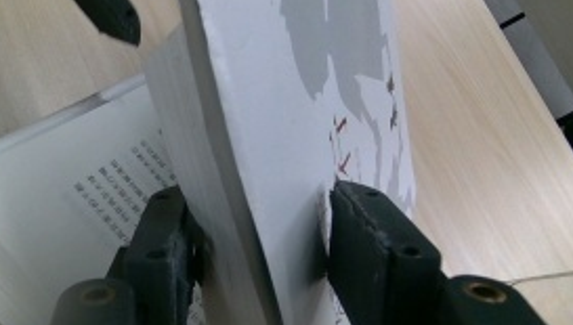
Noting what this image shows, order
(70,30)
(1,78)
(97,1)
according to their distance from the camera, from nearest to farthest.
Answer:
(97,1) → (1,78) → (70,30)

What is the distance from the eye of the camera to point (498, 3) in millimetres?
1498

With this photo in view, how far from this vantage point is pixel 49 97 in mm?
223

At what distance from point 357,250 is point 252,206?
24mm

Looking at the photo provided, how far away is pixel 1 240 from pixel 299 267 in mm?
73

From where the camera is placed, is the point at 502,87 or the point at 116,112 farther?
the point at 502,87

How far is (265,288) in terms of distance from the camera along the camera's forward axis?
8.4 centimetres

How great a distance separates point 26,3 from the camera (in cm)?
23.5

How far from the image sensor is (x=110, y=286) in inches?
2.57

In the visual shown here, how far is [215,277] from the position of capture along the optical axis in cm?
9.1

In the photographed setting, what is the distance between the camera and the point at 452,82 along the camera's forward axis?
407mm

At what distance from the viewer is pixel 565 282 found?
38.5 cm

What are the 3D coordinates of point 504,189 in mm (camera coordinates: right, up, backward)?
(172, -23, -391)

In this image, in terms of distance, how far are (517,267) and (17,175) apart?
35.6 centimetres

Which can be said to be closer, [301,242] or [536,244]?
[301,242]

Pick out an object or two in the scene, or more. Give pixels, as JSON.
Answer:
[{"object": "grey-printed cover", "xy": [326, 68]}]

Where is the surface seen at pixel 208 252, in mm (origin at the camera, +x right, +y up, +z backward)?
(-16, -18, -90)

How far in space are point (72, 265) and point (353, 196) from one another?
0.078 meters
